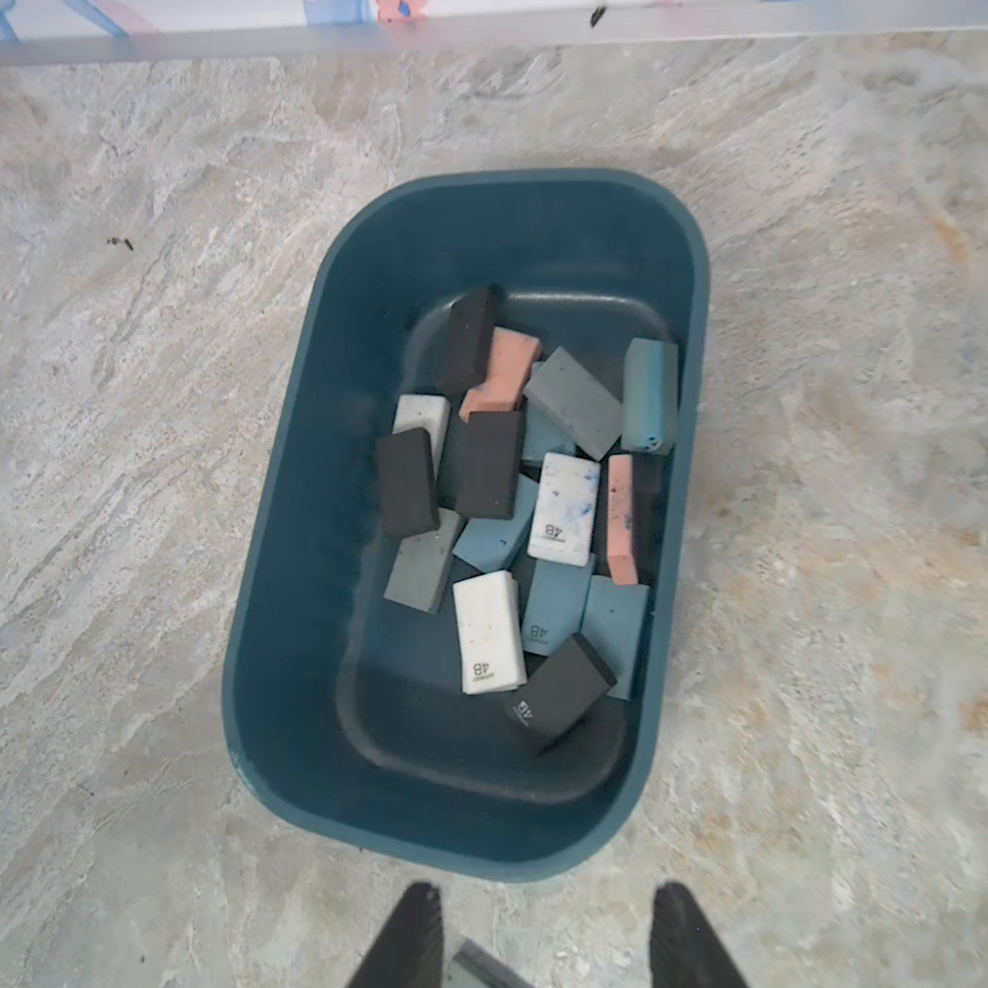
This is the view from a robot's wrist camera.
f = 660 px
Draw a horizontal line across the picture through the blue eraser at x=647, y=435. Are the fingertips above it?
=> no
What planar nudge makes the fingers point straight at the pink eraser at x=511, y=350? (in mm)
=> 21 millimeters to the left, 28 millimeters up
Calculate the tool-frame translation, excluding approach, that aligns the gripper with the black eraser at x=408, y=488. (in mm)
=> 66 millimeters to the left, 21 millimeters down
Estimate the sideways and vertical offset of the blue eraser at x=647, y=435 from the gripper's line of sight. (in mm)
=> 38 millimeters to the right, 5 millimeters up
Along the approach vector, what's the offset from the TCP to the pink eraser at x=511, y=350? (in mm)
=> about 248 millimeters
